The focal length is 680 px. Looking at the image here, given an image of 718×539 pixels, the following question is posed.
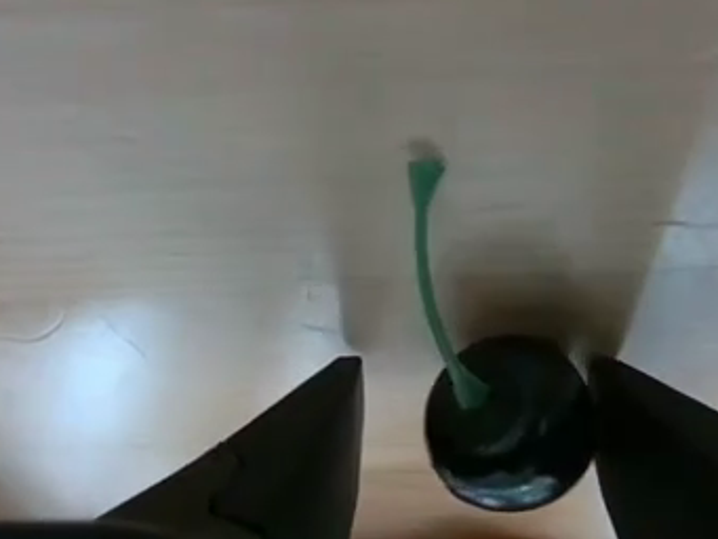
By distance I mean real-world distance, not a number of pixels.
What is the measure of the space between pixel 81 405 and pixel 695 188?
10.5cm

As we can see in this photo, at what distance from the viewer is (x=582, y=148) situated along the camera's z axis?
2.94 inches

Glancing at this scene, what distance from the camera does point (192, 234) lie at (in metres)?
0.090

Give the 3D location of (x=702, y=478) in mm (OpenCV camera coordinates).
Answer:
(33, 20, 64)

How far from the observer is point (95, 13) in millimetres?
68

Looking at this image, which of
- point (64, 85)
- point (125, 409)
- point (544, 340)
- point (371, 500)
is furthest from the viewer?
point (371, 500)

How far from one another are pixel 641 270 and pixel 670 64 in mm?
31

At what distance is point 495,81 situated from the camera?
7.0 centimetres

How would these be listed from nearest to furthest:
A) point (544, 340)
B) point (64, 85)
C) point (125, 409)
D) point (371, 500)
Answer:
point (64, 85), point (544, 340), point (125, 409), point (371, 500)

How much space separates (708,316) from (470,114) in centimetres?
4.9

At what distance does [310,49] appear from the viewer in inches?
2.72

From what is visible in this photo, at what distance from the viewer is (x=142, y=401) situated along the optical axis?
0.120 meters

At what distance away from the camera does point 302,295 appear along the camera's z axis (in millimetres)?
97

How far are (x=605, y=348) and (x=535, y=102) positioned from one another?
46mm

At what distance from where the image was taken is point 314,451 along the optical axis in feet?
0.238

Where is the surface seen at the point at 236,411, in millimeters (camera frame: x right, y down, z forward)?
(-21, 25, 121)

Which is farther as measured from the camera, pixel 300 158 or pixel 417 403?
pixel 417 403

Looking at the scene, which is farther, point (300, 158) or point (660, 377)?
point (660, 377)

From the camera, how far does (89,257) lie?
9.4 cm

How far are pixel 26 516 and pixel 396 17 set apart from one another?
14.7 cm

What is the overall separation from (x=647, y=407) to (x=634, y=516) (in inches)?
0.59

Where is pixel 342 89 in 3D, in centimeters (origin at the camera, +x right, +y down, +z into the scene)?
(-0.2, -1.9, 7.2)
